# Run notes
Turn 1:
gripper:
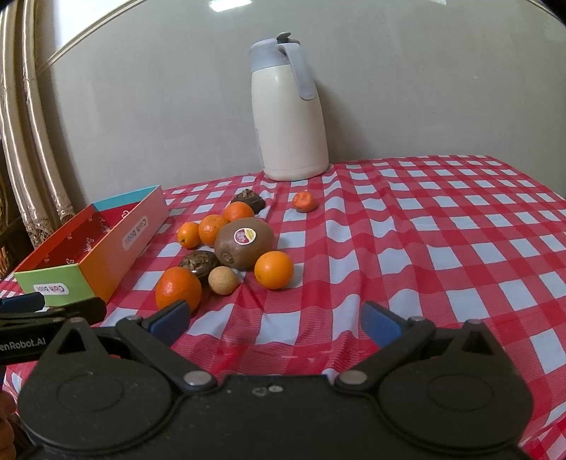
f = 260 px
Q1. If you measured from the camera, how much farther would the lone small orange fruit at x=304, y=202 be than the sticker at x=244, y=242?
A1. roughly 100mm

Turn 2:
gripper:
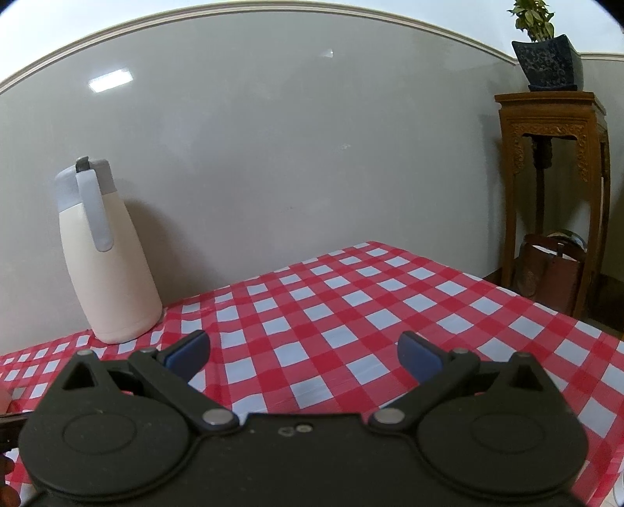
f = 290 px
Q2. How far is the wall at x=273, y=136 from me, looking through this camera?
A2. roughly 477mm

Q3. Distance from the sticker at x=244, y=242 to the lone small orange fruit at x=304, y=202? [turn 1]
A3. roughly 128mm

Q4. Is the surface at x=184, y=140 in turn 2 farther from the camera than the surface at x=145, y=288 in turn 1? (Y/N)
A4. Y

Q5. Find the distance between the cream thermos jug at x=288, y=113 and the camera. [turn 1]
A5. roughly 389mm

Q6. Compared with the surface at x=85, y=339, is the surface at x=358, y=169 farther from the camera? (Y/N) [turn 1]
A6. Y

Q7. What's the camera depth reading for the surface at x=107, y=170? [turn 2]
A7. roughly 318mm

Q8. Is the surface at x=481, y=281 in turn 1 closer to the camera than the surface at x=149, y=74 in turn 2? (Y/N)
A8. Y

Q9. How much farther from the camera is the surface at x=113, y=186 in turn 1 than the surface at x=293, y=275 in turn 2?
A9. 165mm

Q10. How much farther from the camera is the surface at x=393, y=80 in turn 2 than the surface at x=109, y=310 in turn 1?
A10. 309mm

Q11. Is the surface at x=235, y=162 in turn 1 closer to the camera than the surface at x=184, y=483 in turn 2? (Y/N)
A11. N

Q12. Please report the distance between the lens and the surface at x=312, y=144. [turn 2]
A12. roughly 505mm

